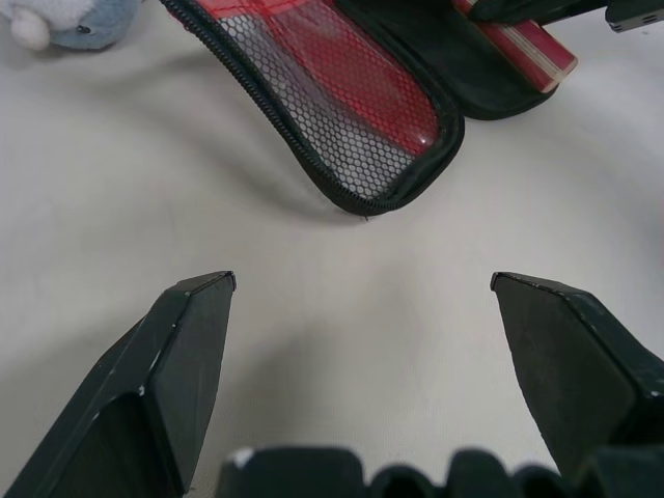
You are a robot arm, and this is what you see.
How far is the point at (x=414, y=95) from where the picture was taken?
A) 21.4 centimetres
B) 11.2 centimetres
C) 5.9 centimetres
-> A
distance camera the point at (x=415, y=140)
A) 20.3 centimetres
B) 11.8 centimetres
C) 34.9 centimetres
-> A
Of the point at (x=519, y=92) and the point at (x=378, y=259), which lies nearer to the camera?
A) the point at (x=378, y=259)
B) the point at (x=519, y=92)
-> A
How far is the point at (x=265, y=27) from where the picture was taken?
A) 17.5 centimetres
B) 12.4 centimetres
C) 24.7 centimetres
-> A
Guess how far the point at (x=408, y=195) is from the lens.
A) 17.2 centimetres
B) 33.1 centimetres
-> A
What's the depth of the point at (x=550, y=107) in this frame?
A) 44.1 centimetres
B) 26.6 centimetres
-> B
